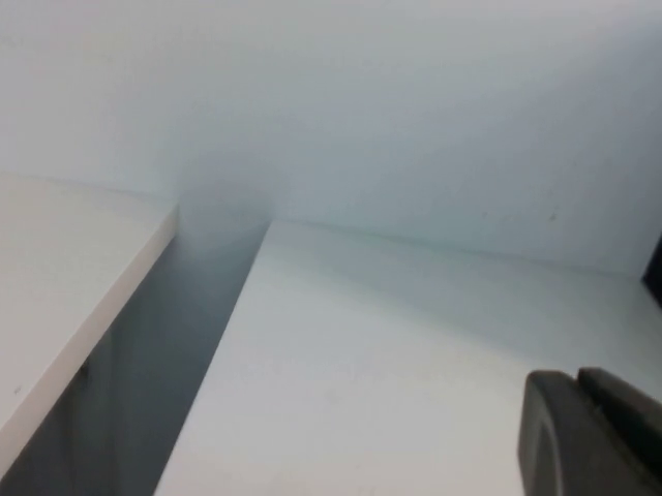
Where along the depth axis is the spot at pixel 91,441, counting from the camera (inches)? Number only. -> 27.8
Figure out the depth difference between the spot at pixel 60,471 and the closer spot at pixel 631,208
Report lengths in inches. Number only. -> 3.6
Tell which is farther away: the spot at pixel 583,158 or the spot at pixel 129,471. -> spot at pixel 129,471
